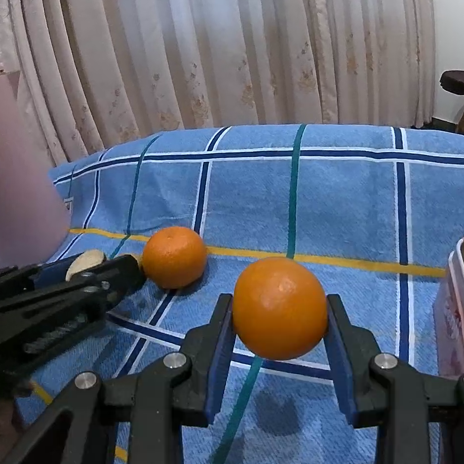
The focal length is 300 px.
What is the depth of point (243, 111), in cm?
110.7
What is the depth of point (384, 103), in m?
1.719
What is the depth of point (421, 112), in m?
2.010
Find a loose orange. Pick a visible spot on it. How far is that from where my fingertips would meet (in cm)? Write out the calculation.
Where the fingertips would meet: pixel (278, 307), depth ≈ 12.9 cm
Loose orange: pixel (175, 257), depth ≈ 19.2 cm
Ahead = object depth - fingertip depth = 19.2 - 12.9 = 6.3 cm
Right of the fingertips ≈ -6.8 cm
Down from the fingertips ≈ -1.4 cm
Straight-line distance = sqrt(ahead^2 + right^2 + down^2) = sqrt(6.3^2 + (-6.8)^2 + (-1.4)^2) = 9.4 cm
